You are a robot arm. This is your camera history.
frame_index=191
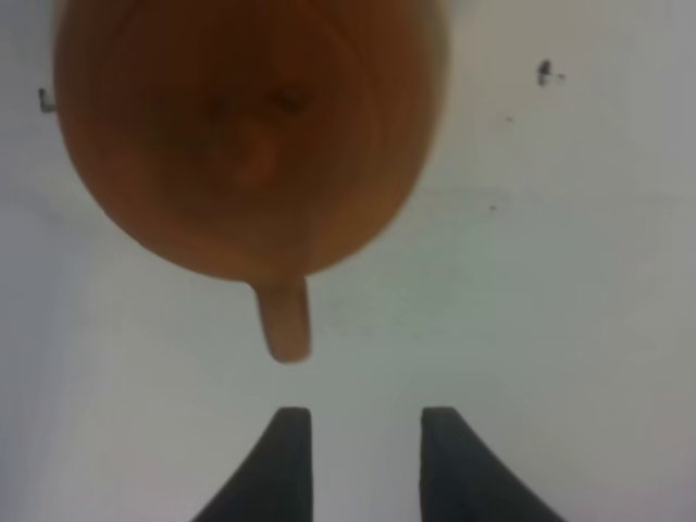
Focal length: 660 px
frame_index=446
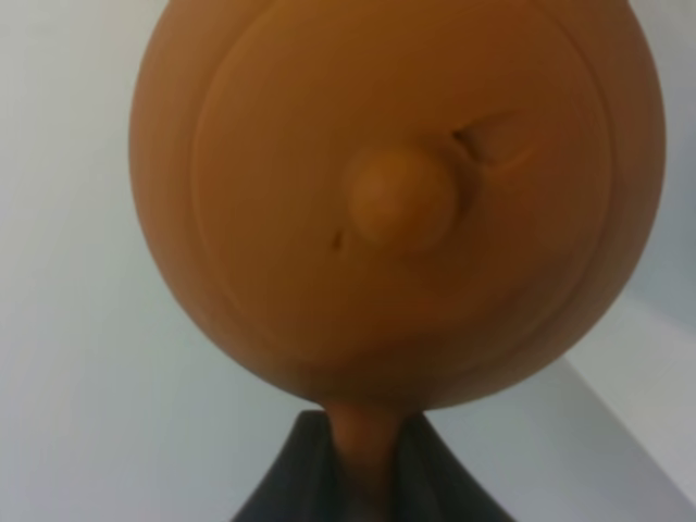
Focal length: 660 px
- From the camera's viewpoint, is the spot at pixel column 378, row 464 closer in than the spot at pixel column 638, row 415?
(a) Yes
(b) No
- a
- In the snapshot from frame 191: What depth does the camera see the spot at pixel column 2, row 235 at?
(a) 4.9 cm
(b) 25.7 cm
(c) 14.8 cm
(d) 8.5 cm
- b
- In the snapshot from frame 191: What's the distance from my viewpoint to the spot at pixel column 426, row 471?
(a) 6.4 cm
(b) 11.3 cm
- b
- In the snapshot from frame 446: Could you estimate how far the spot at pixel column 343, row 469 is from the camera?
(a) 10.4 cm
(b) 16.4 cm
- a
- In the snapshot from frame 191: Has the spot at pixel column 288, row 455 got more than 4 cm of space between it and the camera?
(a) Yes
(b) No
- a
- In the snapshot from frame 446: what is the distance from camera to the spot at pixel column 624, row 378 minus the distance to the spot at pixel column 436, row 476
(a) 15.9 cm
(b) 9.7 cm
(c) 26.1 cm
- a
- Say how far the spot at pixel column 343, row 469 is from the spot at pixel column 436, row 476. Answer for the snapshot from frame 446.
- 1.8 cm.
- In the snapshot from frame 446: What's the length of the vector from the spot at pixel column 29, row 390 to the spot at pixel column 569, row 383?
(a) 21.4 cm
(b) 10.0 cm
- a
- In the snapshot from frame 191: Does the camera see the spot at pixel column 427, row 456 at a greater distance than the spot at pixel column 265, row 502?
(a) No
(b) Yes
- b
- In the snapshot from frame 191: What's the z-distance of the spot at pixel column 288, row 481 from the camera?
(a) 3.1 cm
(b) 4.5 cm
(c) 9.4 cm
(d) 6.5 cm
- c
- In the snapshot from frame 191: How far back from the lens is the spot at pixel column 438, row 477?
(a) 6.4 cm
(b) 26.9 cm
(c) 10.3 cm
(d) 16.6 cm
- c
